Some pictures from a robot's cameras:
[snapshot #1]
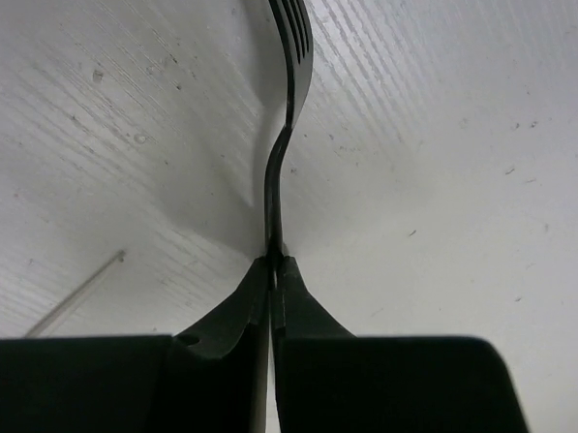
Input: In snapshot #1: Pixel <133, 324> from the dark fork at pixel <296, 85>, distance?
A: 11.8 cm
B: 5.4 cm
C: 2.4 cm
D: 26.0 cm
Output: A
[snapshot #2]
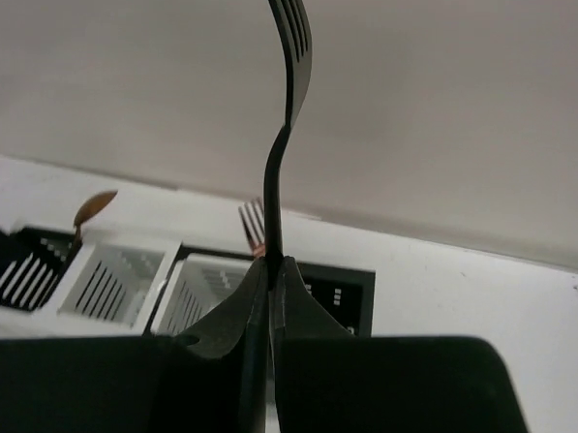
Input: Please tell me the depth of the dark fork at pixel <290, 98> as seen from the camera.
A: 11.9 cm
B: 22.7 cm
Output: A
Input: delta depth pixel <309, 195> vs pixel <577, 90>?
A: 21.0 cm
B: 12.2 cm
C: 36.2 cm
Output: A
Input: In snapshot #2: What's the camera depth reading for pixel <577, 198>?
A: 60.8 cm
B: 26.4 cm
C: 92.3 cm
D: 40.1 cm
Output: D
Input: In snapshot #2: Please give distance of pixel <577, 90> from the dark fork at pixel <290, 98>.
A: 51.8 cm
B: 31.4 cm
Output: B
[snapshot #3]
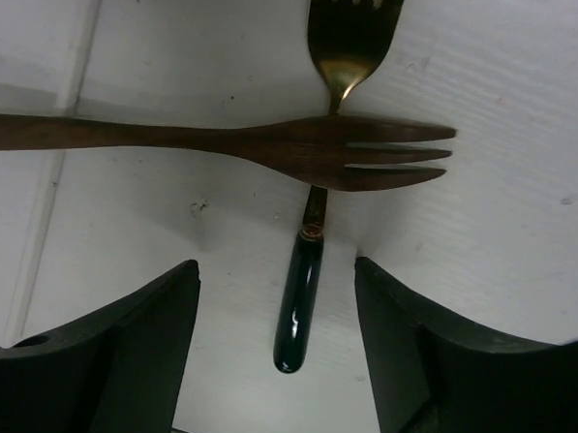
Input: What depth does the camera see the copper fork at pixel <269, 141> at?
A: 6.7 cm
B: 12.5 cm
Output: B
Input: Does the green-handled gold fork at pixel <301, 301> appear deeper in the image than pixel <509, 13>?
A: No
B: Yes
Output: B
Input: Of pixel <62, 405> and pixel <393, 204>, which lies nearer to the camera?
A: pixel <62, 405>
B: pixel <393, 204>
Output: A
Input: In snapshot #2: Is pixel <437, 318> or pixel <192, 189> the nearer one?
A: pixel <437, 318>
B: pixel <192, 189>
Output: A
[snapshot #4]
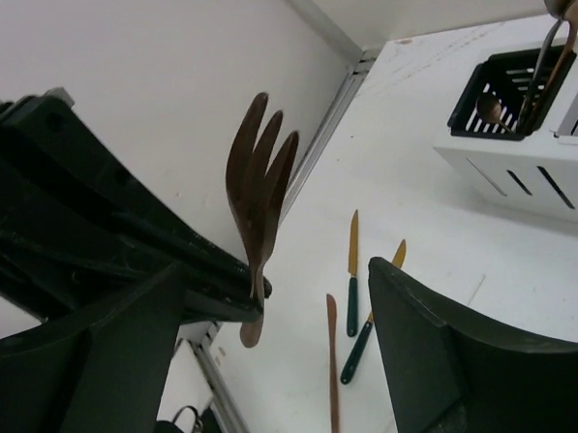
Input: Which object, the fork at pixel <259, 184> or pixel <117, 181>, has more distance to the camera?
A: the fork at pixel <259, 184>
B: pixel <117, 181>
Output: B
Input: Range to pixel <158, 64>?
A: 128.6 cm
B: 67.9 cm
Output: B
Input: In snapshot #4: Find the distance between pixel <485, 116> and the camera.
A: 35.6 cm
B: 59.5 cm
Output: A
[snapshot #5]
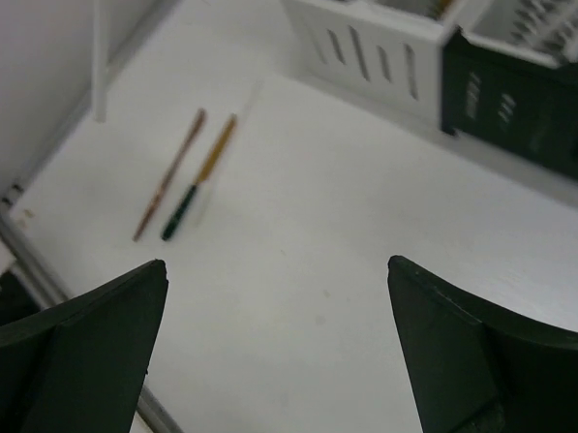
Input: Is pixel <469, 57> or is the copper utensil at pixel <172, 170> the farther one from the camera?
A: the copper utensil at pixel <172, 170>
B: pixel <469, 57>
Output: A
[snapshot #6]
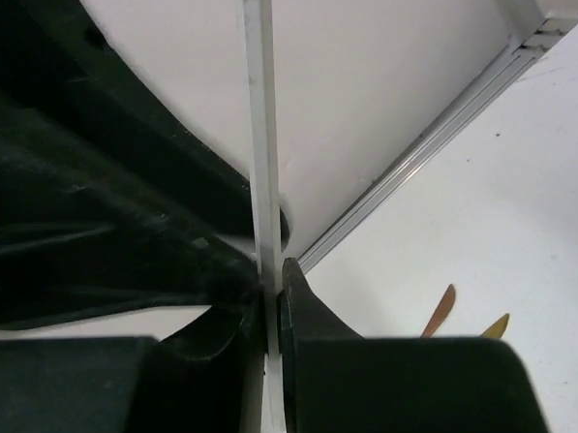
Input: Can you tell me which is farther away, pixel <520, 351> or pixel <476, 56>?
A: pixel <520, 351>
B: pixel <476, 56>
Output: B
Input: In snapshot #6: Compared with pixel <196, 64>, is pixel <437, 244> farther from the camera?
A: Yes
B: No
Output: B
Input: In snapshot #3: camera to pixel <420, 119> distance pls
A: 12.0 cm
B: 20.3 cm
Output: A
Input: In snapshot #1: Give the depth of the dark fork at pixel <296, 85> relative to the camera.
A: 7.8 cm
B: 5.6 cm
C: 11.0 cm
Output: C
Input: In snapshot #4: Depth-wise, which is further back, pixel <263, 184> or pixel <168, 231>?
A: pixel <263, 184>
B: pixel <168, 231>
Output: B
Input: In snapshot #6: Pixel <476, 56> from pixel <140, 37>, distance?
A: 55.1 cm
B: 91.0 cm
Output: A
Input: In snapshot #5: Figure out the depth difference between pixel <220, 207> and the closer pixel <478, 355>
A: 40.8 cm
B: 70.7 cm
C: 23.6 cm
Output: A
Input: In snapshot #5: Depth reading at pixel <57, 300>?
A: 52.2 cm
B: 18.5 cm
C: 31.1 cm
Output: A
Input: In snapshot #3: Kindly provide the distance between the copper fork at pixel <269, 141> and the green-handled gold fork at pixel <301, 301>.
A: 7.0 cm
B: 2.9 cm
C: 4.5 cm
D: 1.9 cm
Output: A
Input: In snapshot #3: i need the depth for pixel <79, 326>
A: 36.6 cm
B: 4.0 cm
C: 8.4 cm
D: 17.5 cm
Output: C
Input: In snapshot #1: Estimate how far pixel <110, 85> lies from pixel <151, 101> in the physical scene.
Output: 1.1 cm
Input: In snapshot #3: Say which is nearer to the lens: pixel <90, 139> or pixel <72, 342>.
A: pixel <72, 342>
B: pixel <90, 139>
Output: A
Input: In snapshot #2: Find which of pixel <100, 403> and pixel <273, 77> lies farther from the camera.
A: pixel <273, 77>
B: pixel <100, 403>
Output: A
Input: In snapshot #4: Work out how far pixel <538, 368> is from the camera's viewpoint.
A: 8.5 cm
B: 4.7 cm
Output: B
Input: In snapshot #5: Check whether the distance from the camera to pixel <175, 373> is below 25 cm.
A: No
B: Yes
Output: A
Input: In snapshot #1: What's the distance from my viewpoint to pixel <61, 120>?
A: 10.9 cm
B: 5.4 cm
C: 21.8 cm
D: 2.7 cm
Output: A
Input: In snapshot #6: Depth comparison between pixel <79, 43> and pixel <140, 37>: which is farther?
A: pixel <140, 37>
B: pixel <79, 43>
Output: A
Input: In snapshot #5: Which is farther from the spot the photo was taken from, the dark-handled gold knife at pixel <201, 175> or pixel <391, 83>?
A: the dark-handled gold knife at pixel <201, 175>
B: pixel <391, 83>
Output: A
